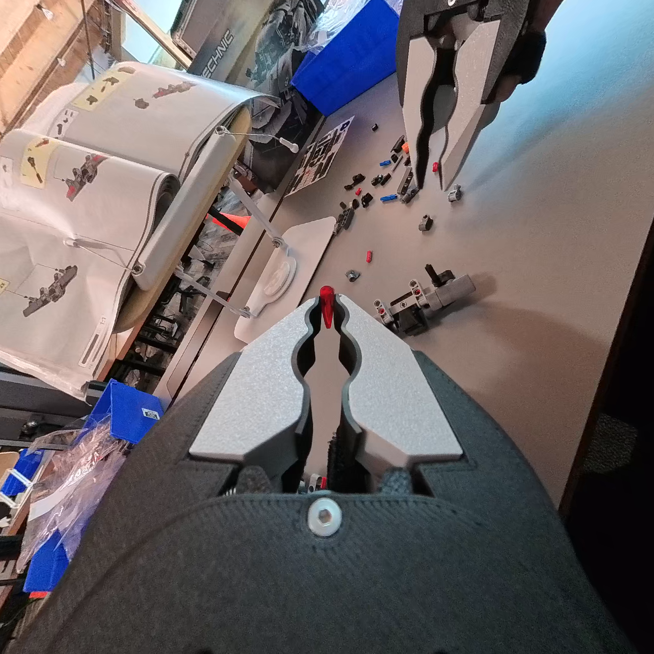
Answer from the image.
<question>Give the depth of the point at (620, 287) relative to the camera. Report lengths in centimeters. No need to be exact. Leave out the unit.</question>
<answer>15</answer>
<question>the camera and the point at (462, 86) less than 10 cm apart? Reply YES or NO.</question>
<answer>NO.</answer>
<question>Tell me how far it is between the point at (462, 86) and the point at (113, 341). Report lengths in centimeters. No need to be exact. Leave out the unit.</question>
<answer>211</answer>
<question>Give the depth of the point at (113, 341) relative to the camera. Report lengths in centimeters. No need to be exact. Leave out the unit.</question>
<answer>172</answer>
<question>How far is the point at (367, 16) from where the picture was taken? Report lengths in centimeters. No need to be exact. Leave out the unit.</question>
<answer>42</answer>
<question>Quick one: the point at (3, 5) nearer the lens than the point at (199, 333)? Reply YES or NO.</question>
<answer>NO.</answer>
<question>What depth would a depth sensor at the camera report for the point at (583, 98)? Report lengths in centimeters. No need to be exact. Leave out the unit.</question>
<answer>21</answer>
